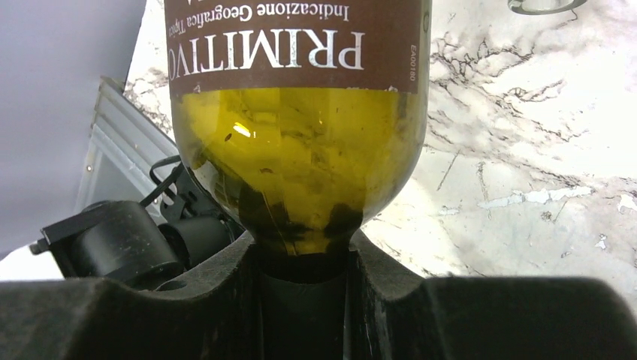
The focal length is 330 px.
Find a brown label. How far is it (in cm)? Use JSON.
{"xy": [246, 43], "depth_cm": 7.3}
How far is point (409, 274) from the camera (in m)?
0.083
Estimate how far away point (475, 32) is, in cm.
21.1
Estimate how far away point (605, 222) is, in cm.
18.7
